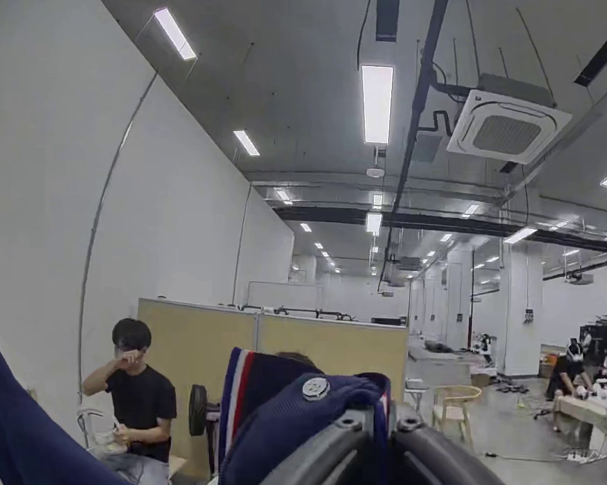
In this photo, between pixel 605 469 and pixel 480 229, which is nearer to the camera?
pixel 605 469

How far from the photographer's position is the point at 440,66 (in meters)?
3.717

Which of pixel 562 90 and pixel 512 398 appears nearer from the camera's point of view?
pixel 562 90

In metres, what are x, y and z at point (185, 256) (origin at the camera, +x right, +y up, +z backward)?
(-1.161, -0.112, -2.815)

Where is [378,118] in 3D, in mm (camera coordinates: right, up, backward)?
(708, 1299, -2848)

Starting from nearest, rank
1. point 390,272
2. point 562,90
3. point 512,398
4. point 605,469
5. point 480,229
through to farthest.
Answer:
1. point 605,469
2. point 562,90
3. point 512,398
4. point 480,229
5. point 390,272

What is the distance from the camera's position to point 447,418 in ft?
7.824

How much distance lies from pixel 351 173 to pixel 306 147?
55.28 inches

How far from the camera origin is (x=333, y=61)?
434.0cm

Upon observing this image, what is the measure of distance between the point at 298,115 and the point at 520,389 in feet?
24.332

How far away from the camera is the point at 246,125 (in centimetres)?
643.6

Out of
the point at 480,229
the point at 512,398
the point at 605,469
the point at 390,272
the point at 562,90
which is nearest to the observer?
the point at 605,469

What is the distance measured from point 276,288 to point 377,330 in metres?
2.574

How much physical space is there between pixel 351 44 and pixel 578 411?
5.905 m

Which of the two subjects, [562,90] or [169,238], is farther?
[562,90]

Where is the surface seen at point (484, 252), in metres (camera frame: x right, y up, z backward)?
(4.662, -0.157, -6.726)

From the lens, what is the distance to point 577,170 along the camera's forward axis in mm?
4441

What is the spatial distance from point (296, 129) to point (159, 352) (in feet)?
18.041

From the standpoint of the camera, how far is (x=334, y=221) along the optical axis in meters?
6.699

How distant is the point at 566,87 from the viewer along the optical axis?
3.104 meters

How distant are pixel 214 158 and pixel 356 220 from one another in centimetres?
404.5

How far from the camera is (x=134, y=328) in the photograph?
135.0cm

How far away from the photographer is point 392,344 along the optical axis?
1.699m
